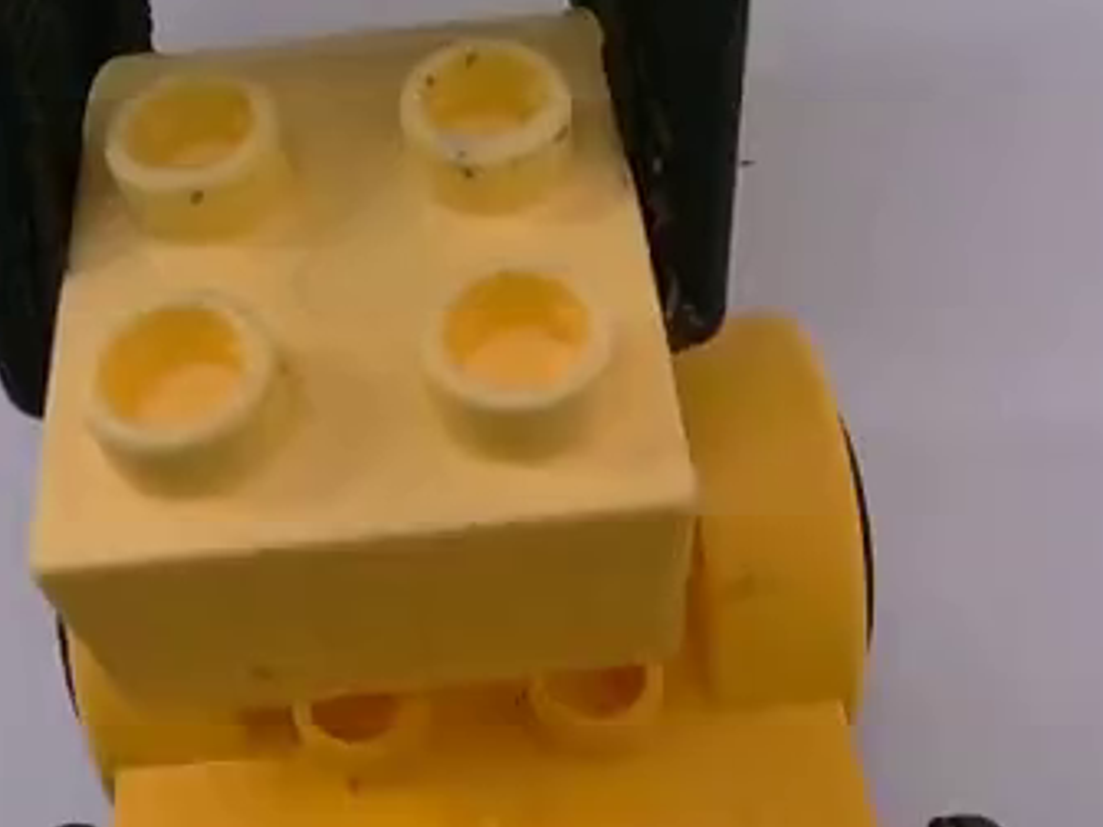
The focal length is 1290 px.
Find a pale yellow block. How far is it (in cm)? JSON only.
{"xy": [385, 533], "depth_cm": 6.2}
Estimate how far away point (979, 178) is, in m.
0.152
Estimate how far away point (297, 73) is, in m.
0.079
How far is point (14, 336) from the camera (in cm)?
7.4
